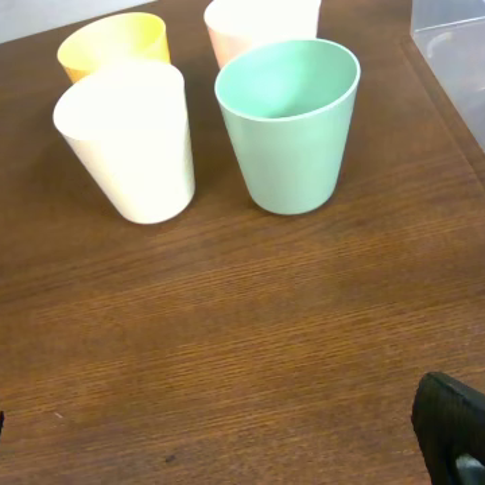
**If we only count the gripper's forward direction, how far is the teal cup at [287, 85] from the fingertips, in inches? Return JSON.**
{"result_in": 8.5}

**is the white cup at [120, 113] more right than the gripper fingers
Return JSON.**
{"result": false}

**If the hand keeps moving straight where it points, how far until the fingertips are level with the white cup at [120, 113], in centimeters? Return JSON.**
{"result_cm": 21.8}

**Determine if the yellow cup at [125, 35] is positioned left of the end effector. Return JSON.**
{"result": true}

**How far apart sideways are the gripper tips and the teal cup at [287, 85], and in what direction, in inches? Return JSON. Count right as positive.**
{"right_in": 1.9}

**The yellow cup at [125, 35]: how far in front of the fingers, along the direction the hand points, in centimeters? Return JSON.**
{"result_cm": 29.1}

